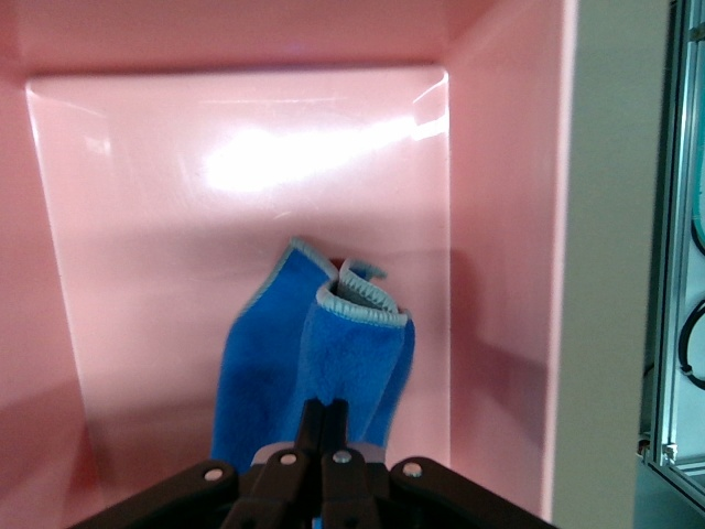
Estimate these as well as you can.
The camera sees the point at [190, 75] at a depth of 21.7 centimetres.
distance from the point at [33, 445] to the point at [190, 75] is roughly 19.8 centimetres
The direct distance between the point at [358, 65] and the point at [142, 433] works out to 24.4 centimetres.
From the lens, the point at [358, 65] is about 22.4 centimetres away.
